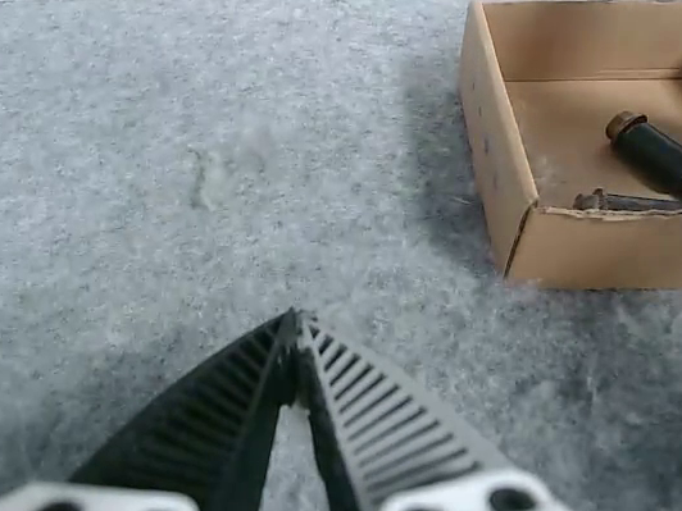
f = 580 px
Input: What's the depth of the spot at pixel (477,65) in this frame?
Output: 11.0 in
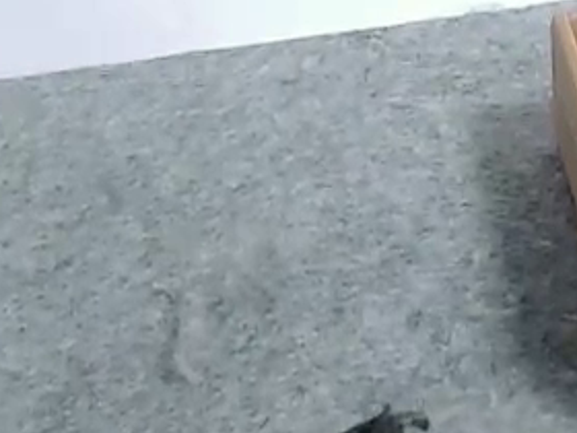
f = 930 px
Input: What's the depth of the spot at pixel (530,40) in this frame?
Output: 16.4 in
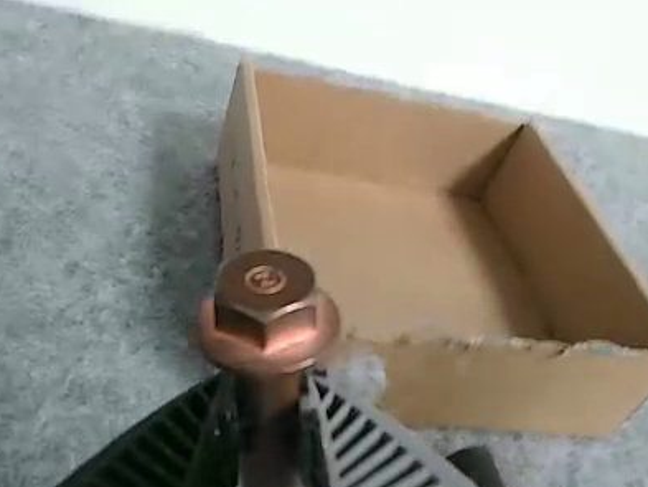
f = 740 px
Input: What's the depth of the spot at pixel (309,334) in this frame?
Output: 4.3 in
